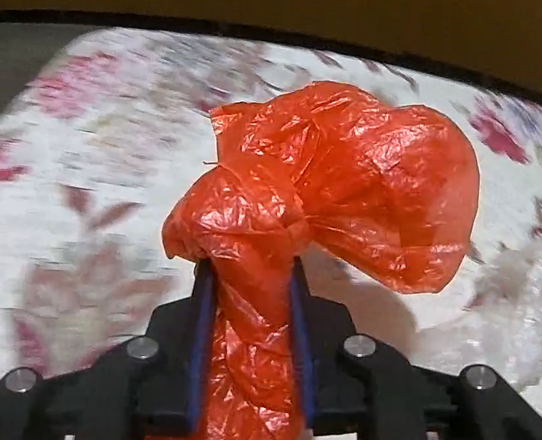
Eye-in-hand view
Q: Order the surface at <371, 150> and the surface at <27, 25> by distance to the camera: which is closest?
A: The surface at <371, 150> is in front.
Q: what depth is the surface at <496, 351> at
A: Estimated at 16.8cm.
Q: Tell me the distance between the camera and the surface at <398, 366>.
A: 7.5cm, roughly.
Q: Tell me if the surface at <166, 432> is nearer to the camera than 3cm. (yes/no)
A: No
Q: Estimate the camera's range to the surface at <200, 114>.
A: Estimated at 25.7cm.
